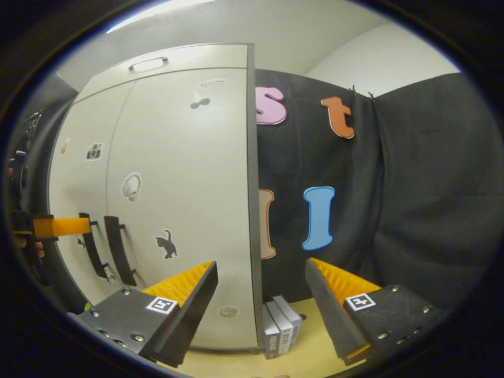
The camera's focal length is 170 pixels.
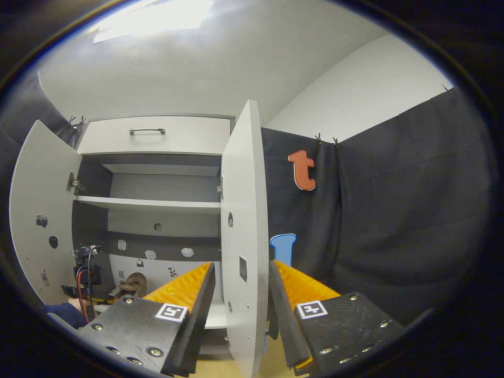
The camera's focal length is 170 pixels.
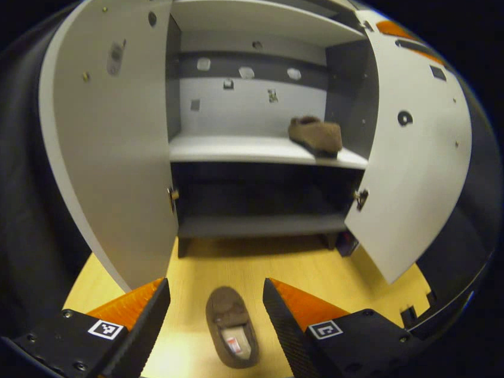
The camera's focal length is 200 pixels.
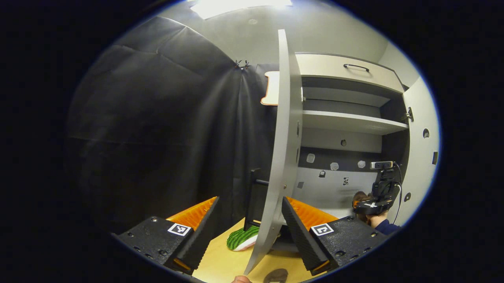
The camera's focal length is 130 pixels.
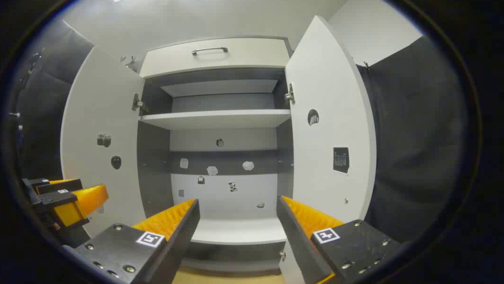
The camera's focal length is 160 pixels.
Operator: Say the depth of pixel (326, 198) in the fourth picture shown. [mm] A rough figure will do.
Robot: 535mm
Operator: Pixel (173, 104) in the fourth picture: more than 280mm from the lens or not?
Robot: Yep
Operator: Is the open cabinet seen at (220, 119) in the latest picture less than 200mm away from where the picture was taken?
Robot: Nope
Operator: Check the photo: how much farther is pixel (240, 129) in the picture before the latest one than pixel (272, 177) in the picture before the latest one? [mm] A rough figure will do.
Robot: 685mm
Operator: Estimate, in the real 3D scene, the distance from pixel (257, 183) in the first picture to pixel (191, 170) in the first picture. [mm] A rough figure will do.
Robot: 99mm
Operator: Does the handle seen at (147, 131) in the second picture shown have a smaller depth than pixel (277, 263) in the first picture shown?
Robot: Yep
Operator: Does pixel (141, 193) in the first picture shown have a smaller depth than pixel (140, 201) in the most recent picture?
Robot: Yep
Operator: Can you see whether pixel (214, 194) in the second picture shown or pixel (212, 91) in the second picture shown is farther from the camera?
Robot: Pixel (212, 91) in the second picture shown
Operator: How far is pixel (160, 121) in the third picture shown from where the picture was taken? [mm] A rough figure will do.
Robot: 287mm
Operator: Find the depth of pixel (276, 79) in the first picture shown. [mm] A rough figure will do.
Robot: 650mm
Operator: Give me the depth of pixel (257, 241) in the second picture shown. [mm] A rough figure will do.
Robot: 167mm
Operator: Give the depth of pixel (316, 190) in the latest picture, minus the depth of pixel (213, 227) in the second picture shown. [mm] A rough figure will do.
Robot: -393mm
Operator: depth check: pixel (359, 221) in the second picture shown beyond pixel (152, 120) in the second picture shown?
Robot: Yep
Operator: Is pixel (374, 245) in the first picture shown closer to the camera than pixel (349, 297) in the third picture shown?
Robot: Nope
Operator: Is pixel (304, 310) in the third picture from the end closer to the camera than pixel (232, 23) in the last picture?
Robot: Yep
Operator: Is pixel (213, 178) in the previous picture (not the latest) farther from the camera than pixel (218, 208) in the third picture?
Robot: Yep
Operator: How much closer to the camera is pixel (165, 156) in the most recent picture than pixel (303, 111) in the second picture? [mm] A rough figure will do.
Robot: 1361mm
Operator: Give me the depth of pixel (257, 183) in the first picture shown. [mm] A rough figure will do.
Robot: 249mm
